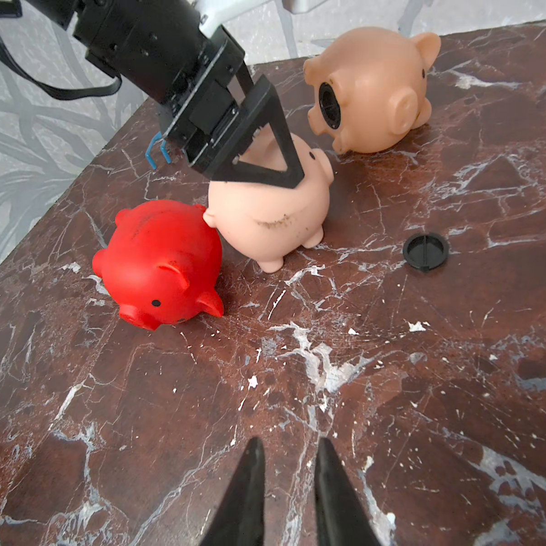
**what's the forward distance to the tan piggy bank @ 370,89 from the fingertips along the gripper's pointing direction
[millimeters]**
260 mm

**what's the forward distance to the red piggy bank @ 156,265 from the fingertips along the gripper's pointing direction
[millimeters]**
173 mm

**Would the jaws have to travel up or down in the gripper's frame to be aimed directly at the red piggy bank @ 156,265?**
down

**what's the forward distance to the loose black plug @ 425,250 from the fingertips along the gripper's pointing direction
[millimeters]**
186 mm

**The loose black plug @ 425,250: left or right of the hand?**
right

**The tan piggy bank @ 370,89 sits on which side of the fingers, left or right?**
right

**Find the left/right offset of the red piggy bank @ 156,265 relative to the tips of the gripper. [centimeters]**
11.2 cm left

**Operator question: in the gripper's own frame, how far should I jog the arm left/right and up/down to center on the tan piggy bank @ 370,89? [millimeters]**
74 mm right and 105 mm up

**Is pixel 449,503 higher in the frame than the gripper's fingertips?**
no

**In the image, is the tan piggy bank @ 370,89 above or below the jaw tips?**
above

